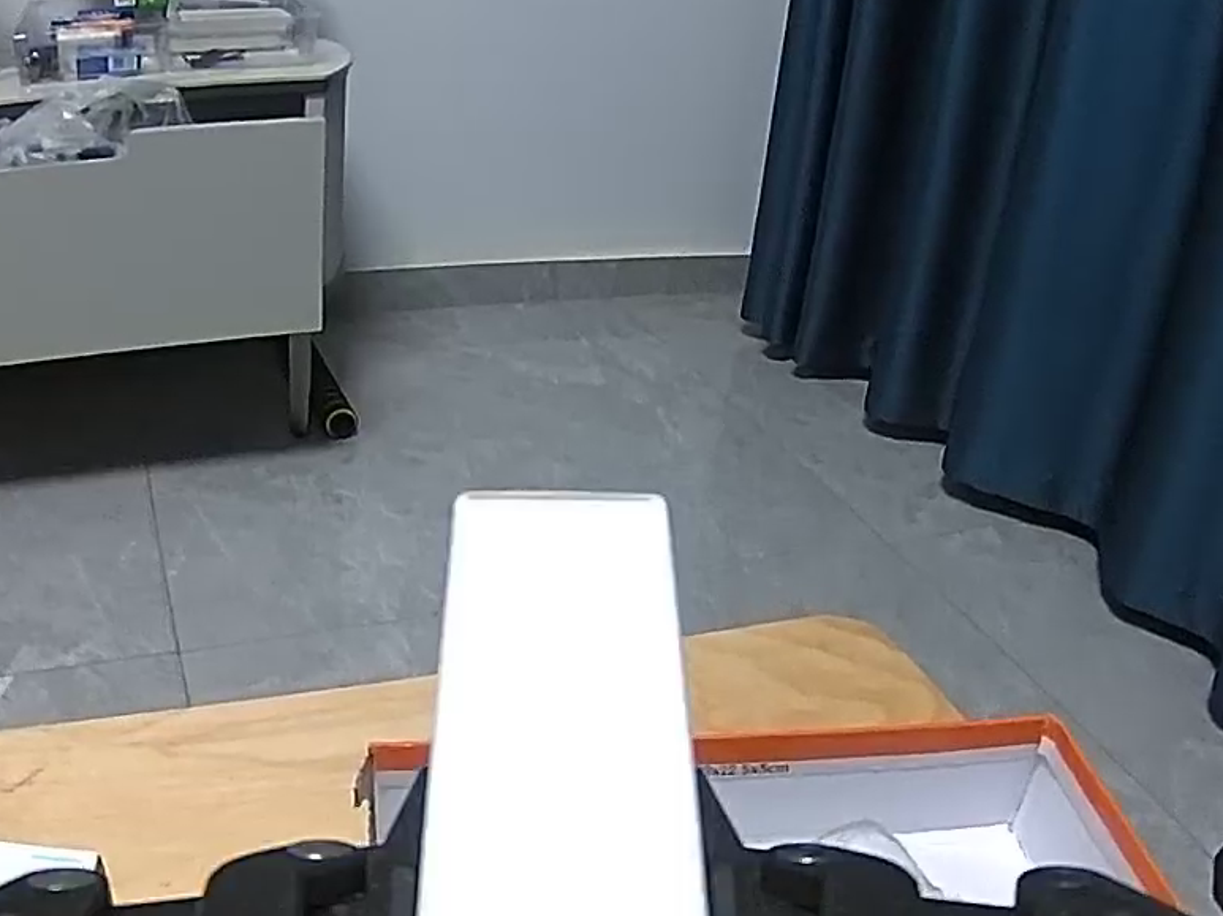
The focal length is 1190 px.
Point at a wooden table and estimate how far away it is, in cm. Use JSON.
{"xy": [187, 779], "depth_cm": 38.7}
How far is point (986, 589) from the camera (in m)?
1.275
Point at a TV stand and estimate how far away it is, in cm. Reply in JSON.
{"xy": [29, 241], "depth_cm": 106.9}
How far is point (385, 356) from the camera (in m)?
1.640
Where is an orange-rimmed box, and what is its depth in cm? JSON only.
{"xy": [1089, 779], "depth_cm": 36.1}
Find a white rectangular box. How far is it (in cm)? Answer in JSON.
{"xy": [562, 810], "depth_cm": 10.4}
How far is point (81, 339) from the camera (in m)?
1.146
